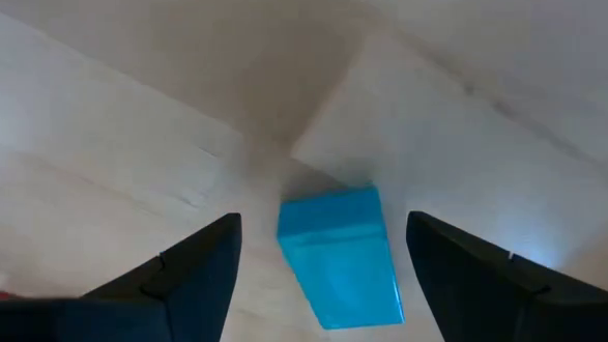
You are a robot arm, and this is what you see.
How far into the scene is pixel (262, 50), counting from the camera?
About 0.088 m
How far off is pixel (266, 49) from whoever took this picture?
About 0.088 m
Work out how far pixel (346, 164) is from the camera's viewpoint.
About 0.110 m
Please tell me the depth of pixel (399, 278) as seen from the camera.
About 0.147 m
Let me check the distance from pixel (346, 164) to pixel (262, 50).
About 0.044 m
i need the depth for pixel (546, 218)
About 0.121 m
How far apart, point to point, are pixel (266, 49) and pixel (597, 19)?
About 0.080 m
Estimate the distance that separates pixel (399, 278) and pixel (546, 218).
About 0.060 m
